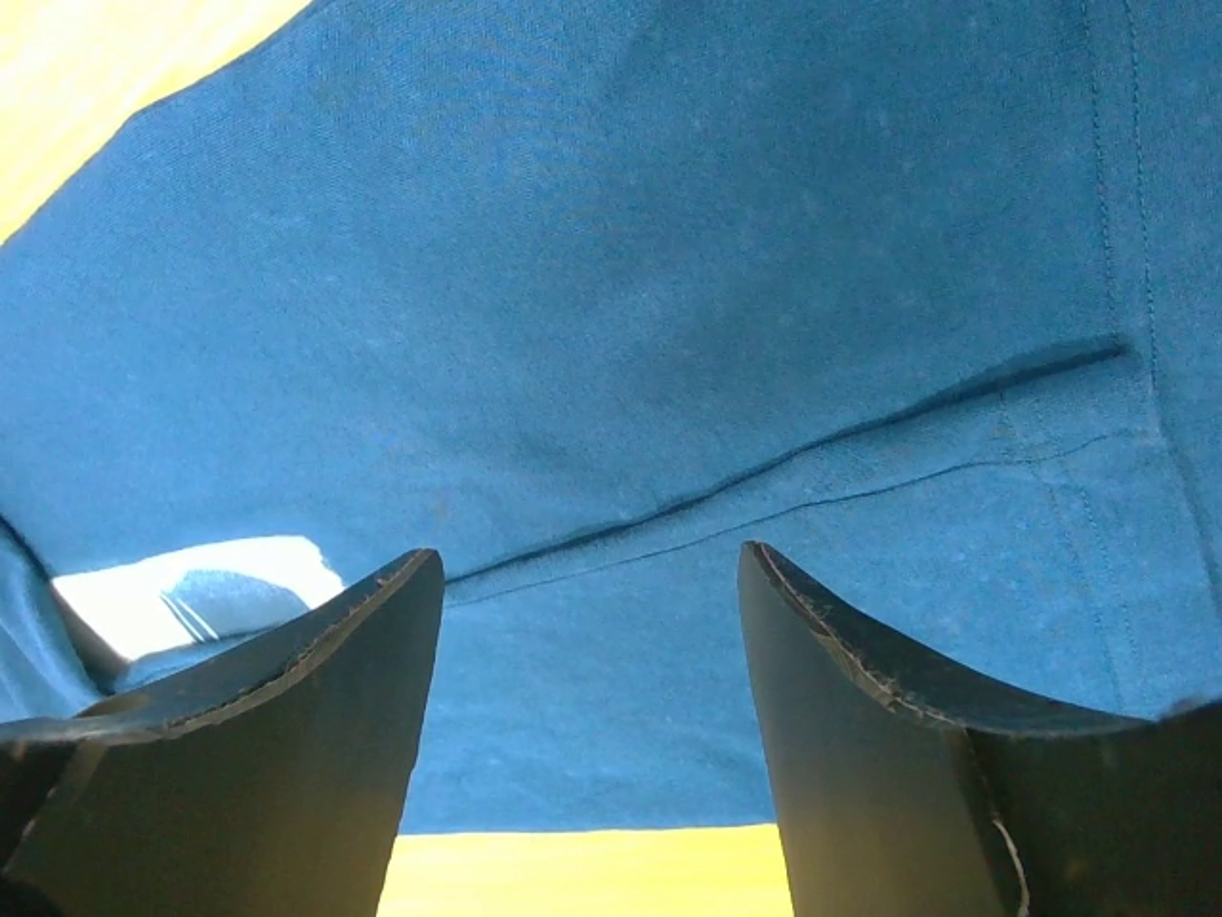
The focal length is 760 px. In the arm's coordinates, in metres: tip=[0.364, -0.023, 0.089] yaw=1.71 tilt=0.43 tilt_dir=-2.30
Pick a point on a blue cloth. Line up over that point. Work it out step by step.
Blue cloth: pixel (579, 297)
Going straight down, the gripper lands at: (660, 420)
Offset right in the image ≈ -0.021 m
Offset up in the image ≈ 0.033 m
Image right, in the arm's axes = (cos(yaw), sin(yaw)) = (cos(1.71), sin(1.71)) = (-0.139, 0.990)
Image up, in the arm's axes = (-sin(yaw), cos(yaw)) = (-0.990, -0.139)
Move = offset right * image right + offset up * image up = -0.021 * (-0.139, 0.990) + 0.033 * (-0.990, -0.139) = (-0.030, -0.025) m
Target = tip + move = (0.364, -0.023) + (-0.030, -0.025) = (0.334, -0.048) m
Distance to move = sqrt((-0.030)^2 + (-0.025)^2) = 0.039 m
Lined up to begin with (within 0.02 m)? 0.039 >= 0.02, so no
